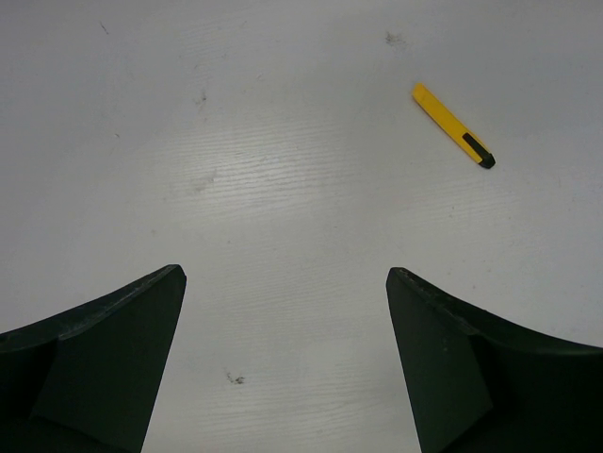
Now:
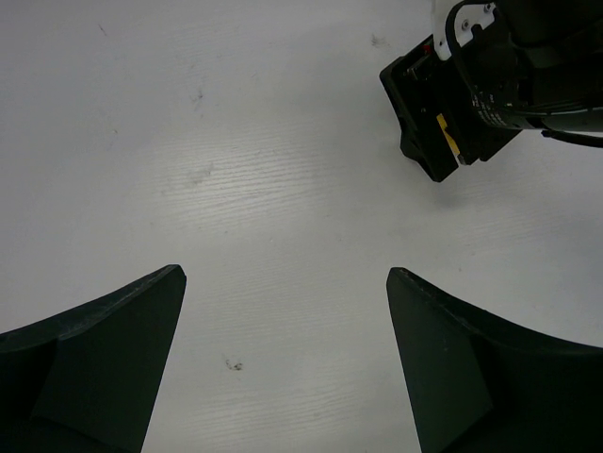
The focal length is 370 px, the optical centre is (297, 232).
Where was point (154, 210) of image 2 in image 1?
[155, 218]
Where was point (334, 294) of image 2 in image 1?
[339, 310]
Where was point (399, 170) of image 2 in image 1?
[411, 179]
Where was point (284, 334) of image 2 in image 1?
[286, 349]
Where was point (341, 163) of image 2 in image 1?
[350, 171]
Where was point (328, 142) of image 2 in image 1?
[337, 149]
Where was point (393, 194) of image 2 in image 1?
[405, 205]
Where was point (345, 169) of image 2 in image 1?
[354, 177]
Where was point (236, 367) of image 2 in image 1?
[238, 381]
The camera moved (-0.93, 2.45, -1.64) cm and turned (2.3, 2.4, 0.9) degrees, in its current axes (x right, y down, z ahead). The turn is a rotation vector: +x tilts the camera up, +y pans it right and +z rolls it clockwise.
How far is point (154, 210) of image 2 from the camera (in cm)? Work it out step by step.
Match in image 1: (155, 218)
Lens distortion: small
Corrected for the turn = (155, 218) rotated by (-2.3, -2.4, -0.9) degrees = (137, 235)
Shift in y = 235 - 210 = 25 px
Pixels from centre = 235 - 232 = 3 px
Depth = (focal length * move down - pixels from centre * move ahead) / shift = (370 * 2.45 - 3 * (-1.64)) / 25 = (906.5 - (-4.92)) / 25 = 911.42 / 25 = 36.5 cm
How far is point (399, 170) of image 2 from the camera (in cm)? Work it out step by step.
Match in image 1: (411, 179)
Lens distortion: small
Corrected for the turn = (411, 179) rotated by (-2.3, -2.4, -0.9) degrees = (393, 193)
Shift in y = 193 - 170 = 23 px
Pixels from centre = 193 - 232 = -39 px
Depth = (focal length * move down - pixels from centre * move ahead) / shift = (370 * 2.45 - (-39) * (-1.64)) / 23 = (906.5 - 63.96) / 23 = 842.54 / 23 = 36.6 cm
